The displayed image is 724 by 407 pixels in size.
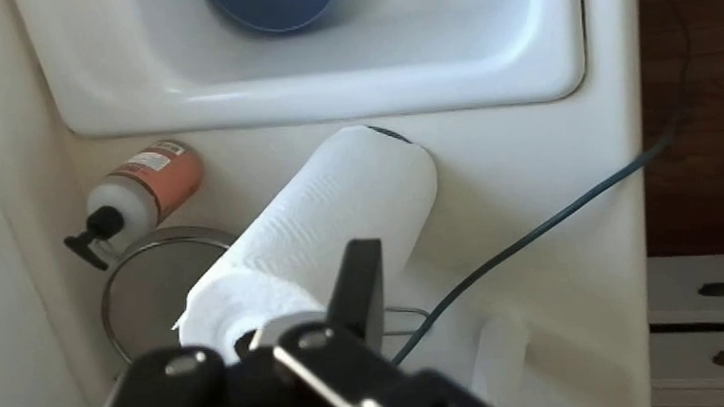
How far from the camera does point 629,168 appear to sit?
2.228 feet

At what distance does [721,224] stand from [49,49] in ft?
4.629

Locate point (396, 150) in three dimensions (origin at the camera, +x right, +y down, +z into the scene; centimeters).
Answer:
(3.4, -5.2, 71.8)

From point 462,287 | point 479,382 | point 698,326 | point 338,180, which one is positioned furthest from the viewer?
point 698,326

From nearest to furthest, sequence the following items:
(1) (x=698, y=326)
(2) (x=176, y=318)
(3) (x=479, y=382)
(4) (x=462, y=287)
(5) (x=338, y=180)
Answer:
(5) (x=338, y=180), (3) (x=479, y=382), (4) (x=462, y=287), (2) (x=176, y=318), (1) (x=698, y=326)

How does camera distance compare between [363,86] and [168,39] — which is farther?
[168,39]

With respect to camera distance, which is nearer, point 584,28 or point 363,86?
point 584,28

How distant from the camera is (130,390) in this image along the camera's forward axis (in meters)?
0.108

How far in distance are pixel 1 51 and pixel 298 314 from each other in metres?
0.488

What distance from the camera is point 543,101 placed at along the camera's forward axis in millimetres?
673

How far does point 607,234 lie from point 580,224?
0.029 metres

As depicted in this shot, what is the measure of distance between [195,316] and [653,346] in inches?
41.84

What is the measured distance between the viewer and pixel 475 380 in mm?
728

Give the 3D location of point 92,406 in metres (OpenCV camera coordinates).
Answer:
(-0.306, 0.233, 0.893)

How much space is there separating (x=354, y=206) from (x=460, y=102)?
6.58 inches

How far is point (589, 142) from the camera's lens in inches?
26.85

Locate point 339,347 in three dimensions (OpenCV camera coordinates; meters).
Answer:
(-0.003, 0.022, 0.115)

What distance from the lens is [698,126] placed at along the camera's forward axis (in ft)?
5.026

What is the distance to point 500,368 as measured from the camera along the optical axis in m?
0.724

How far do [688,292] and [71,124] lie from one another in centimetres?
117.4

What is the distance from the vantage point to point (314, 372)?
0.110 meters

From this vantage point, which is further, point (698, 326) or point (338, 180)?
point (698, 326)

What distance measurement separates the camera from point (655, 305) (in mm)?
1414
